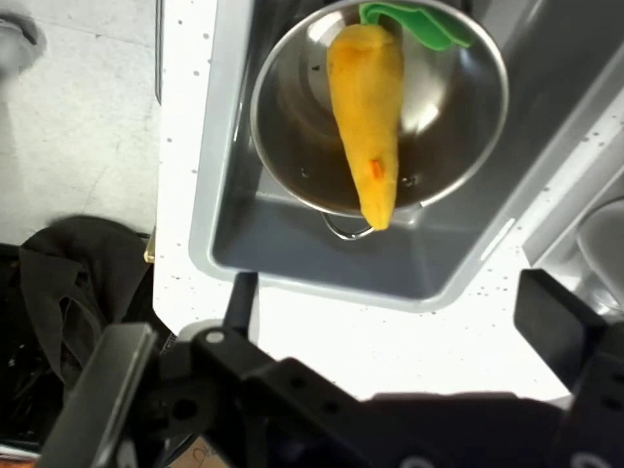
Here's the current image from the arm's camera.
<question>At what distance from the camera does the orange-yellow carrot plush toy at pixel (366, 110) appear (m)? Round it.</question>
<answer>0.24</answer>
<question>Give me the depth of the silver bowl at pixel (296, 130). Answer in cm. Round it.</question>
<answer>28</answer>
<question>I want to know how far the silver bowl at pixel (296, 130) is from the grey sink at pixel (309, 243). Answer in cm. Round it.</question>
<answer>9</answer>
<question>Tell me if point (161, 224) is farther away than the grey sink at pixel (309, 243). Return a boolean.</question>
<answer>false</answer>
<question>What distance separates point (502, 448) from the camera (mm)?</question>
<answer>82</answer>
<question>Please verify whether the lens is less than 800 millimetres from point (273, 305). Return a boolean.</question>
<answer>true</answer>
